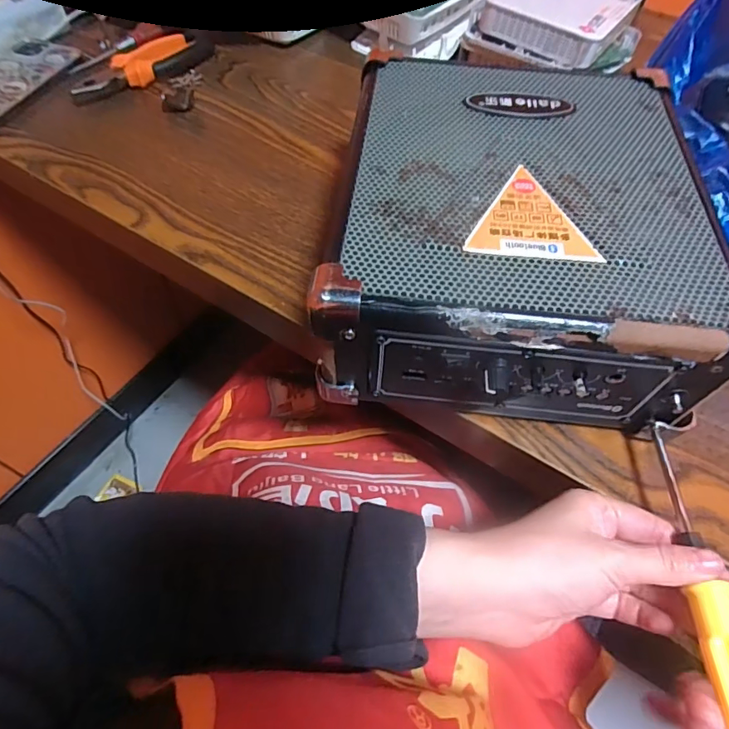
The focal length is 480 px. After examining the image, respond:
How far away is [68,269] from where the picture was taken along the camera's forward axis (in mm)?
728

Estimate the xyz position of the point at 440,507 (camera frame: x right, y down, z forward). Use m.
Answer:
(0.054, 0.102, 0.339)

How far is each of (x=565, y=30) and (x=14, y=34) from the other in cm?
53.1

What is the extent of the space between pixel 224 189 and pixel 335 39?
0.907 feet

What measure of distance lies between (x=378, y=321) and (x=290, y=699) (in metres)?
0.150

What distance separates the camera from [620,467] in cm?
28.2

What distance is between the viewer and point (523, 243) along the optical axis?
9.70 inches

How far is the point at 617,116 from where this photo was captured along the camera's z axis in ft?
1.011

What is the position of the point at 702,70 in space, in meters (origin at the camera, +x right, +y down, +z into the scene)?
(0.322, -0.280, 0.456)

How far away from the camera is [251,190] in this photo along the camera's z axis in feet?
1.314

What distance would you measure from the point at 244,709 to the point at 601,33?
566 mm

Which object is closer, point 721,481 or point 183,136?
point 721,481

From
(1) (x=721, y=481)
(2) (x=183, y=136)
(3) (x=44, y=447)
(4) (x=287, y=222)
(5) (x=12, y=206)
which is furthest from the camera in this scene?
(3) (x=44, y=447)

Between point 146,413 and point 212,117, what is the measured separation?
750 mm

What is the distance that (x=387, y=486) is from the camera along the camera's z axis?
0.345m

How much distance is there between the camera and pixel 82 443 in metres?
1.000

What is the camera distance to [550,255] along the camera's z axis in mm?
242

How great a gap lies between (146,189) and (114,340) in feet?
1.853

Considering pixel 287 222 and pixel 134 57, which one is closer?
pixel 287 222

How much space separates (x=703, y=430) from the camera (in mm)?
296

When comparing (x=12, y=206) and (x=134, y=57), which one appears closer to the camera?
(x=134, y=57)

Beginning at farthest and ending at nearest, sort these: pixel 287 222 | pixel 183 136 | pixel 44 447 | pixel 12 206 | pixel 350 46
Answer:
pixel 44 447
pixel 12 206
pixel 350 46
pixel 183 136
pixel 287 222

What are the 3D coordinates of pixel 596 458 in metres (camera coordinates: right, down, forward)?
(0.138, 0.056, 0.285)
